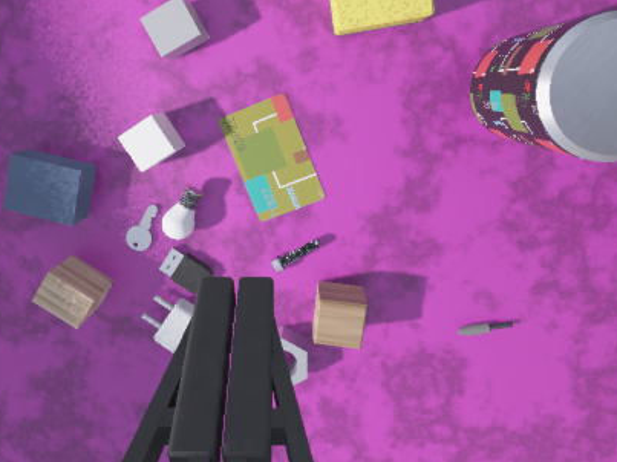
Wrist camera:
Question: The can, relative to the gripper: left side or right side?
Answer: Right.

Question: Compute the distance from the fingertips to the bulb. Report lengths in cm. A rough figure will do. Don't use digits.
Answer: Twenty-seven centimetres.

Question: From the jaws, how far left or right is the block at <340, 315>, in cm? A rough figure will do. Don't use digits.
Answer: Five centimetres right.

